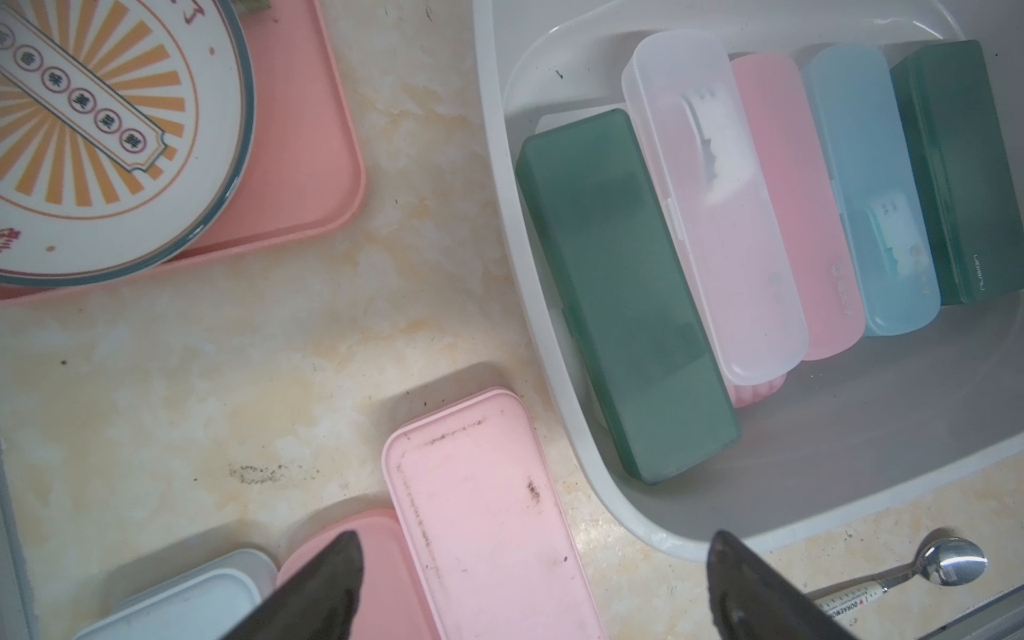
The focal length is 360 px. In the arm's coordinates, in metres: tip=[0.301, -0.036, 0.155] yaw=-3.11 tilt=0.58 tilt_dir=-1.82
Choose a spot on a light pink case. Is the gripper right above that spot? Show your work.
Light pink case: pixel (769, 83)
Spot straight below the gripper: (488, 446)
Gap right in the image ≈ 0.195 m
Gap up in the image ≈ 0.229 m
Image right, in the arm's axes = (cos(yaw), sin(yaw)) = (cos(-3.11), sin(-3.11)) = (-1.000, -0.032)
Image up, in the arm's axes = (-sin(yaw), cos(yaw)) = (0.032, -1.000)
Move = gap right × image right + gap up × image up = 0.195 × (-1.000, -0.032) + 0.229 × (0.032, -1.000) = (-0.188, -0.235) m
Goal = tip + move = (0.301, -0.036) + (-0.188, -0.235) = (0.113, -0.271) m
Distance to move = √((-0.188)² + (-0.235)²) = 0.301 m
Lined up (within 0.02 m)? 0.301 ≥ 0.02, so no
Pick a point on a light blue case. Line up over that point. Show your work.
Light blue case: pixel (848, 83)
Spot straight below the gripper: (488, 446)
Gap right in the image ≈ 0.258 m
Gap up in the image ≈ 0.235 m
Image right, in the arm's axes = (cos(yaw), sin(yaw)) = (cos(-3.11), sin(-3.11)) = (-1.000, -0.032)
Image up, in the arm's axes = (-sin(yaw), cos(yaw)) = (0.032, -1.000)
Move = gap right × image right + gap up × image up = 0.258 × (-1.000, -0.032) + 0.235 × (0.032, -1.000) = (-0.250, -0.243) m
Goal = tip + move = (0.301, -0.036) + (-0.250, -0.243) = (0.051, -0.279) m
Distance to move = √((-0.250)² + (-0.243)²) = 0.349 m
Lined up already (within 0.02 m)? 0.349 ≥ 0.02, so no
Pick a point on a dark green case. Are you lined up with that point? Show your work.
Dark green case: pixel (581, 169)
Spot straight below the gripper: (488, 446)
Gap right in the image ≈ 0.050 m
Gap up in the image ≈ 0.148 m
Image right, in the arm's axes = (cos(yaw), sin(yaw)) = (cos(-3.11), sin(-3.11)) = (-1.000, -0.032)
Image up, in the arm's axes = (-sin(yaw), cos(yaw)) = (0.032, -1.000)
Move = gap right × image right + gap up × image up = 0.050 × (-1.000, -0.032) + 0.148 × (0.032, -1.000) = (-0.045, -0.150) m
Goal = tip + move = (0.301, -0.036) + (-0.045, -0.150) = (0.256, -0.186) m
Distance to move = √((-0.045)² + (-0.150)²) = 0.157 m
Lined up (within 0.02 m)? 0.157 ≥ 0.02, so no
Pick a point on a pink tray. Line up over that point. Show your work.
Pink tray: pixel (300, 192)
Spot straight below the gripper: (488, 446)
Gap right in the image ≈ -0.117 m
Gap up in the image ≈ 0.148 m
Image right, in the arm's axes = (cos(yaw), sin(yaw)) = (cos(-3.11), sin(-3.11)) = (-1.000, -0.032)
Image up, in the arm's axes = (-sin(yaw), cos(yaw)) = (0.032, -1.000)
Move = gap right × image right + gap up × image up = -0.117 × (-1.000, -0.032) + 0.148 × (0.032, -1.000) = (0.122, -0.144) m
Goal = tip + move = (0.301, -0.036) + (0.122, -0.144) = (0.423, -0.180) m
Distance to move = √(0.122² + (-0.144)²) = 0.189 m
Lined up already (within 0.02 m)? 0.189 ≥ 0.02, so no
